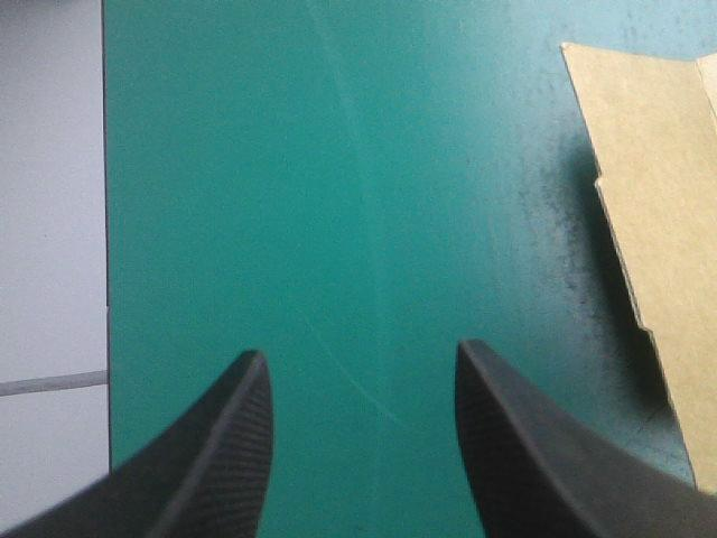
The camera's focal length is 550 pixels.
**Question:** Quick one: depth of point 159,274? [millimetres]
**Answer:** It's 387 mm away.

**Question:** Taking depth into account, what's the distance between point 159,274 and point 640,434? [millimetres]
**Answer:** My estimate is 305 mm.

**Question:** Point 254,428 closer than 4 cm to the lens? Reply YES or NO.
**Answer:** NO

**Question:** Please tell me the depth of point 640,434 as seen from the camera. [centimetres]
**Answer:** It's about 27.2 cm away.

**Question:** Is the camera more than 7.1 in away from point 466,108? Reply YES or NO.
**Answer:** YES

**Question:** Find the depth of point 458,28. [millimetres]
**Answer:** It's about 338 mm away.

